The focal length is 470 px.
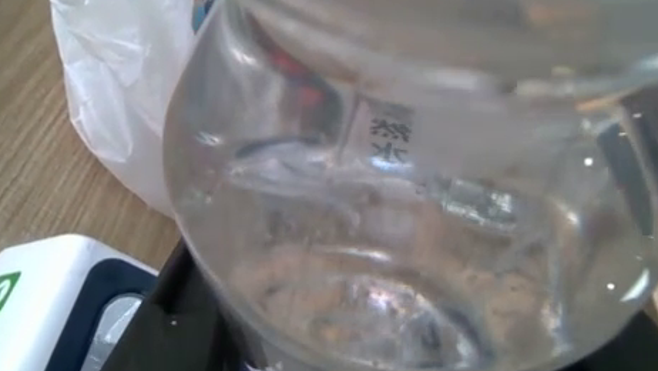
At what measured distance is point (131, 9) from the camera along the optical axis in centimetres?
20.1

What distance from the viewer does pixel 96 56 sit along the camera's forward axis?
214 millimetres

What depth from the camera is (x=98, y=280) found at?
0.181m

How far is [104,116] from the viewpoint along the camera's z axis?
9.17 inches

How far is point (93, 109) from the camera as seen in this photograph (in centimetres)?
23.2

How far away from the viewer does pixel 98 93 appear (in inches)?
8.94

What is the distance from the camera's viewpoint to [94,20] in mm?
206
